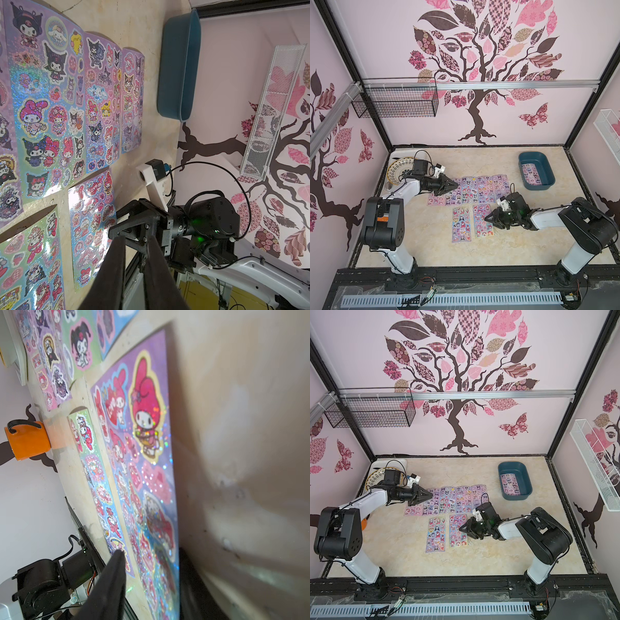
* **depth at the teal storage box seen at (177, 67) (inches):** 15.5
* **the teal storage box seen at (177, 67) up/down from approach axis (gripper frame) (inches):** up: 2.5
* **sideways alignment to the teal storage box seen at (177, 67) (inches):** right: 4.1
